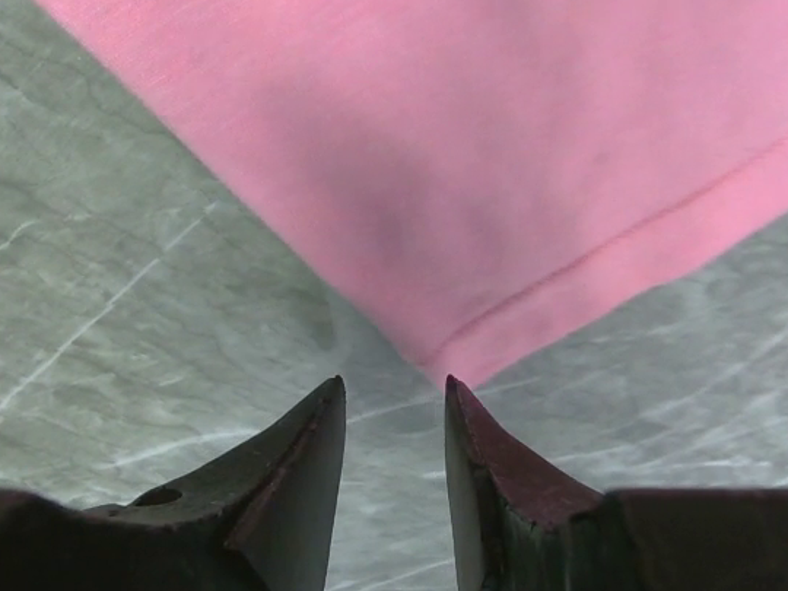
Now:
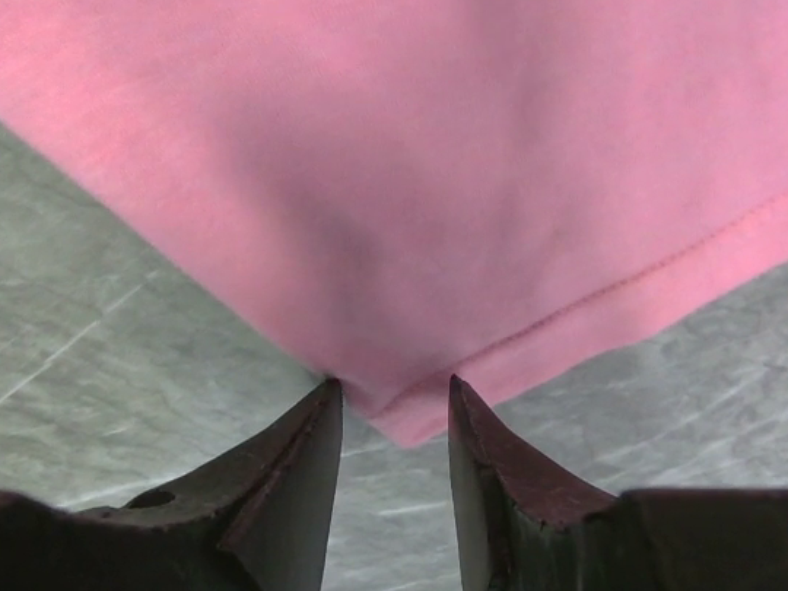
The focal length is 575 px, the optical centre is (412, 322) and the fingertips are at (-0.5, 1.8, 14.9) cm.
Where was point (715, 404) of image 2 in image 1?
[760, 353]
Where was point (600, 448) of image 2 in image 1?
[644, 403]
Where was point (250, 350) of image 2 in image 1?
[303, 291]
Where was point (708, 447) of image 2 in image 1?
[753, 402]
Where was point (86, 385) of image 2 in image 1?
[145, 330]
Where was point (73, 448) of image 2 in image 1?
[130, 400]
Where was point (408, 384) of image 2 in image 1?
[457, 325]
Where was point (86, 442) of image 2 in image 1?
[142, 394]
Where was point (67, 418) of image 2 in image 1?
[126, 366]
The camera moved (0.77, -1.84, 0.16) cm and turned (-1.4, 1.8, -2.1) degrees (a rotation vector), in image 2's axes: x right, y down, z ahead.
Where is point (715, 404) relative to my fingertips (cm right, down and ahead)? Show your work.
Match in image 1: (760, 353)
Lens distortion: small
Corrected for the turn = (760, 353) rotated by (1.4, -1.8, 2.1) degrees = (734, 351)
Disparity in y = 351 - 404 = -53 px
Pixels from centre = 351 - 322 = 29 px
Depth = (focal length × move down - pixels from centre × move ahead) / disparity = (575 × (-1.84) - 29 × 0.16) / (-53) = (-1058 - 4.64) / (-53) = -1062.64 / (-53) = 20.0 cm
Right of the camera ≈ 10.7 cm
Down from the camera ≈ 2.9 cm
Offset = (right, down, depth) - fingertips = (10.7, 2.9, 20.0) - (-0.5, 1.8, 14.9) = (11.2, 1.1, 5.1) cm
Between the fingers? no
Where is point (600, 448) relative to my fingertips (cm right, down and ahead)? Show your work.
Match in image 1: (644, 403)
Lens distortion: small
Corrected for the turn = (644, 403) rotated by (1.4, -1.8, 2.1) degrees = (620, 396)
Disparity in y = 396 - 448 = -52 px
Pixels from centre = 396 - 322 = 74 px
Depth = (focal length × move down - pixels from centre × move ahead) / disparity = (575 × (-1.84) - 74 × 0.16) / (-52) = (-1058 - 11.84) / (-52) = -1069.84 / (-52) = 20.6 cm
Right of the camera = (x - centre x) × depth / focal length = (600 - 412) × 20.6 / 575 = 6.7 cm
Down from the camera = (y - centre y) × depth / focal length = (448 - 322) × 20.6 / 575 = 4.5 cm
Offset = (right, down, depth) - fingertips = (6.7, 4.5, 20.6) - (-0.5, 1.8, 14.9) = (7.2, 2.7, 5.7) cm
Between the fingers? no
